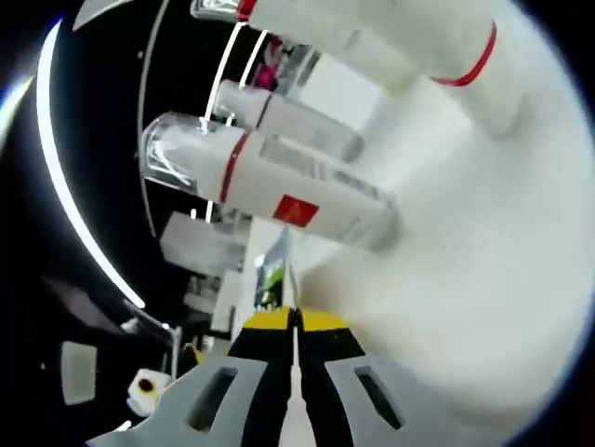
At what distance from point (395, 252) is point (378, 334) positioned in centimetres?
4.3

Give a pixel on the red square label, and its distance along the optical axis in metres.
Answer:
[297, 211], 0.080 metres

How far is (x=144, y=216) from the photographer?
125.75 inches

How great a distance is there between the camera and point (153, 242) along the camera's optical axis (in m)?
3.837

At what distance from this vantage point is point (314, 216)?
8.1 centimetres

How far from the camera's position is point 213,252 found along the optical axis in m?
4.077

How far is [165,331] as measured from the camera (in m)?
0.540

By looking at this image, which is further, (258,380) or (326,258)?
(326,258)

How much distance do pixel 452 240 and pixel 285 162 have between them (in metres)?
0.075

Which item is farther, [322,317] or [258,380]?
[322,317]

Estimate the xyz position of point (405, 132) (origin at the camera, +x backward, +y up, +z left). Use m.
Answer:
(-0.102, 0.057, -0.069)

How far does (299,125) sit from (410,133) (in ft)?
0.257

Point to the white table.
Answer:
[465, 307]

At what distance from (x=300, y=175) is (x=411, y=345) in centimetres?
8.5

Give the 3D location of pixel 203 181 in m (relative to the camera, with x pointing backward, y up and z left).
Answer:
(-0.071, 0.016, 0.037)

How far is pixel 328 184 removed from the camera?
0.258 ft

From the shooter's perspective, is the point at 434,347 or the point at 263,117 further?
the point at 263,117

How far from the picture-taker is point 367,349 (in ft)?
0.270

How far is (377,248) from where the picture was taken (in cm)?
10.1
